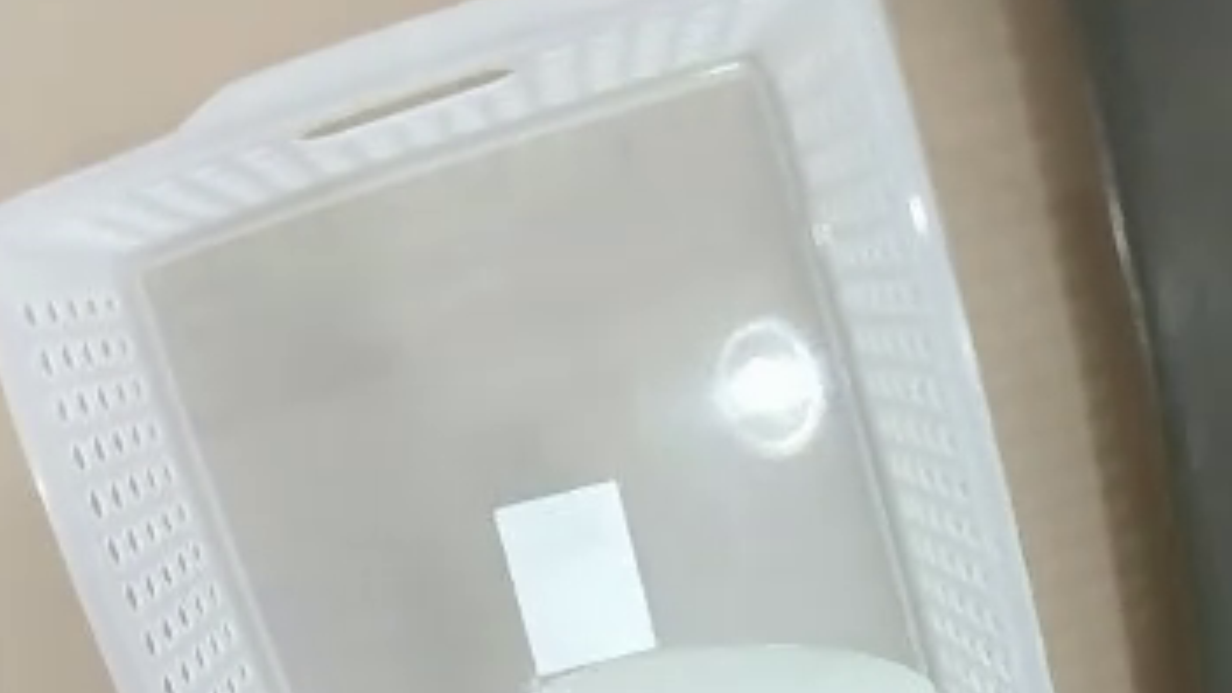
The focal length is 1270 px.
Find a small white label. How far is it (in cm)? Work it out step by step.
Position in the image: (579, 568)
Endpoints: (516, 593), (635, 563)
Span in pixels = √((635 − 516)² + (593 − 563)²) = 123 px
Actual span ≈ 3.4 cm
Distance from the camera = focal length × actual span ÷ span in pixels = 1270 × 3.4 ÷ 123 = 35.1 cm
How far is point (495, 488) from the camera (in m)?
0.35
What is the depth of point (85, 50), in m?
0.31
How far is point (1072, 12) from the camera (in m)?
0.31
